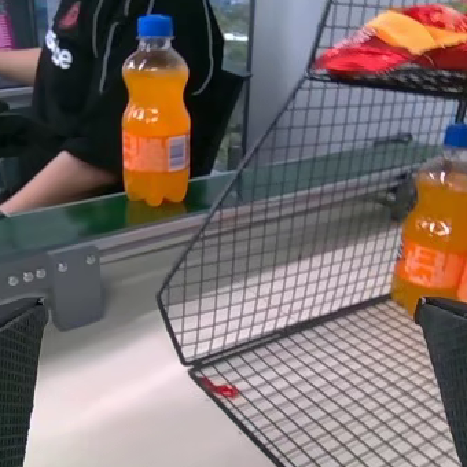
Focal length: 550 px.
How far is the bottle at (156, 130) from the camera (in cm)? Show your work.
Actual size ≈ 16.7 cm
Opposite edges: (156, 15), (156, 205)
Size in the image = 205 − 15 = 190 px
Distance from the camera = focal length × actual size / size in the image = 550 × 16.7 / 190 = 48.3 cm
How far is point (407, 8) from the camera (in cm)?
31.2
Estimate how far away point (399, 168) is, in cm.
66.1
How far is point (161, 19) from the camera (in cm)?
47.7
